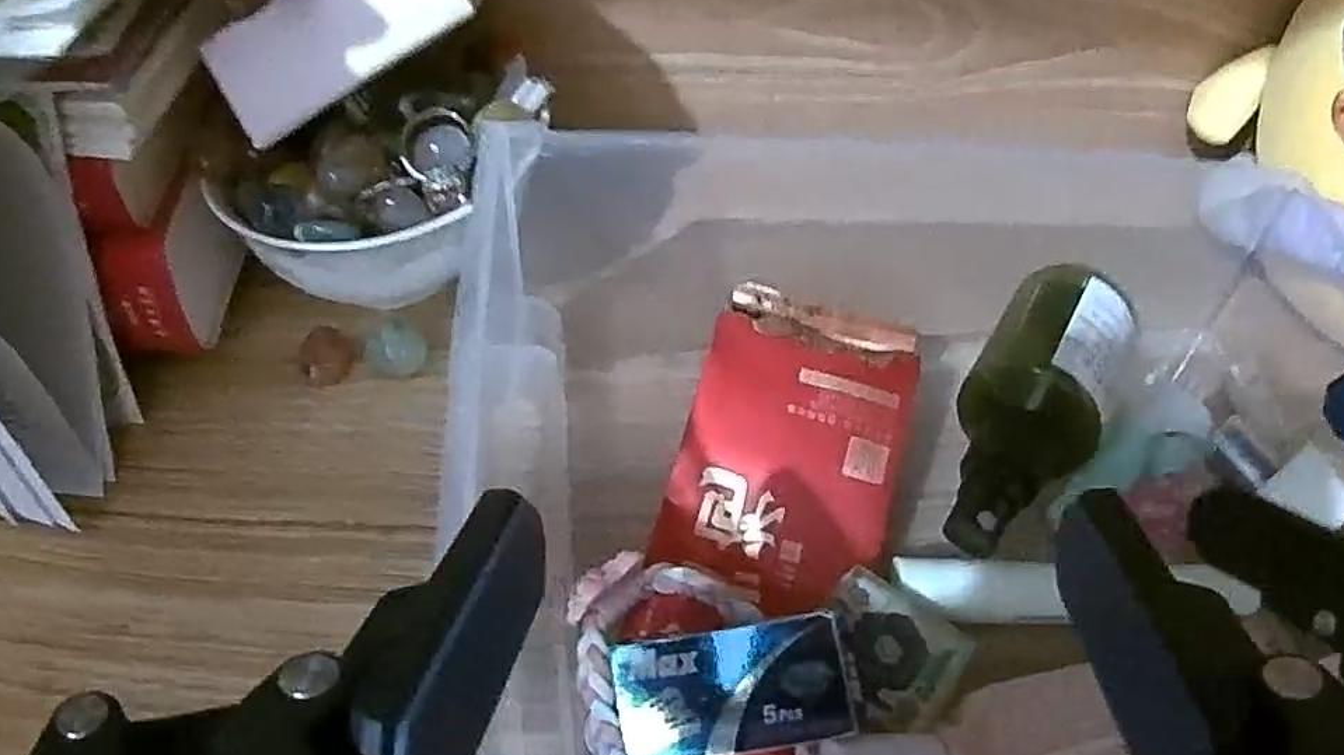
Input: Can you tell me if the dark green bottle is narrow enough for a gripper that opens to 8 centimetres?
A: Yes
B: No
Output: A
Input: To get to the dark green bottle, must the red packet move right or left in the picture?
A: left
B: right
Output: B
